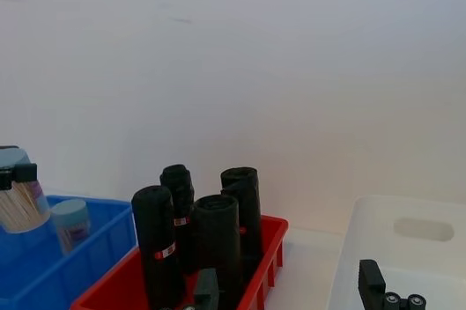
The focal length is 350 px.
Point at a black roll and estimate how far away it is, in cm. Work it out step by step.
Pixel: (165, 290)
Opposite edges: (140, 251), (174, 245)
Span in the image = sqrt((174 - 140)^2 + (251 - 245)^2) = 35 px
Physical span ≈ 3.9 cm
Depth = focal length * physical span / span in the image = 350 * 3.9 / 35 = 39.0 cm
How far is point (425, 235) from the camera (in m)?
0.47
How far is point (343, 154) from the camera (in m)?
0.55
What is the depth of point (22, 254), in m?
0.53
